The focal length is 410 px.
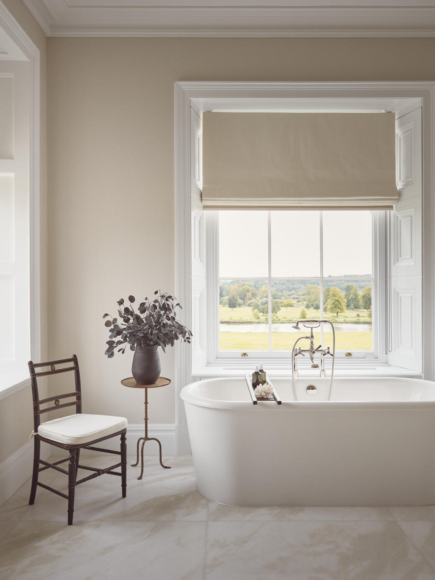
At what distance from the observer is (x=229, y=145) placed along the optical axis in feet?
10.1

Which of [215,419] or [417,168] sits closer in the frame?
[215,419]

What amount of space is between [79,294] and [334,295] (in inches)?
77.2

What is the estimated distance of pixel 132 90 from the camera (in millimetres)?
2916

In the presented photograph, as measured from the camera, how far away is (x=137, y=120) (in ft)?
9.57

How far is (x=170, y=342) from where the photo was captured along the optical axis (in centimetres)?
248

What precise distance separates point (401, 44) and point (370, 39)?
0.22 metres

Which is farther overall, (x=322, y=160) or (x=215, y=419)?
(x=322, y=160)

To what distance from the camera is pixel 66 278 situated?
292 cm

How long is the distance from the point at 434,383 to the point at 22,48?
332 cm

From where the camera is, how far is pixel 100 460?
284cm

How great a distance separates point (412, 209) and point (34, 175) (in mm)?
2656

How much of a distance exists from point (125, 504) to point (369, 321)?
7.38ft

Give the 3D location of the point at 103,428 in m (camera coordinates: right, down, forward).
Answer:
(-0.60, 0.73, 2.18)

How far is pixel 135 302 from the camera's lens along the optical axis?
2922 mm

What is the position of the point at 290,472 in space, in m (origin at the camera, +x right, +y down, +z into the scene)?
(0.39, 0.97, 2.21)

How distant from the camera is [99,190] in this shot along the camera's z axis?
9.59 ft

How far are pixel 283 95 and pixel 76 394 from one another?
2442mm

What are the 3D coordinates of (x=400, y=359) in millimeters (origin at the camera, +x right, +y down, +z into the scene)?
(1397, 528, 3152)

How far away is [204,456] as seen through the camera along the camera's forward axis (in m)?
2.29

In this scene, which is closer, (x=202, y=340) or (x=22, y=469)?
(x=22, y=469)
